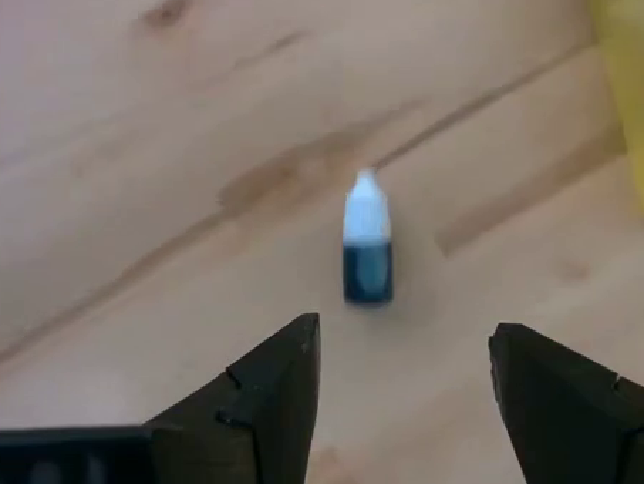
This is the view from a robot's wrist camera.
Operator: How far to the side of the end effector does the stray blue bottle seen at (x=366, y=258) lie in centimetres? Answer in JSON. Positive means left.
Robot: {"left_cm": 1.2}
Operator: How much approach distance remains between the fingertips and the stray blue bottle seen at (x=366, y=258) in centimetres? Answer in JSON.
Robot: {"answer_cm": 5.8}
